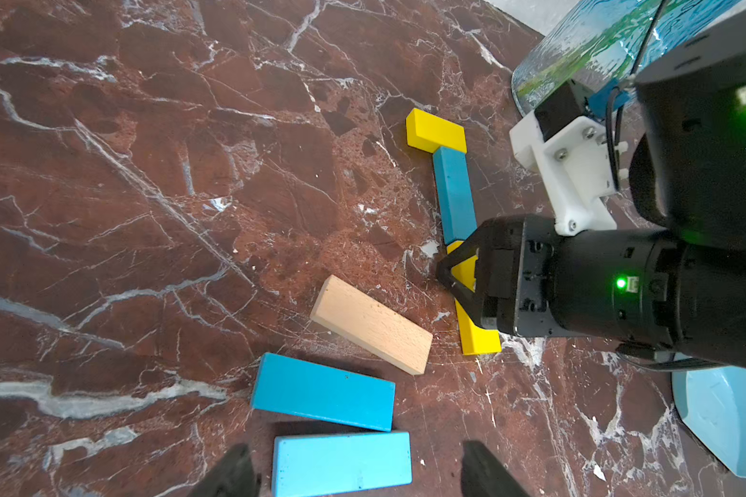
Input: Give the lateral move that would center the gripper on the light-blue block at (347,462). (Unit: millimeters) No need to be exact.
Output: 5 mm left
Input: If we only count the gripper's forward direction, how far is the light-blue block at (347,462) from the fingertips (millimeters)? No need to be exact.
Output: around 63 mm
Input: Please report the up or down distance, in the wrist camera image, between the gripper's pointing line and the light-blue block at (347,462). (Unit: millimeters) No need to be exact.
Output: 92 mm down
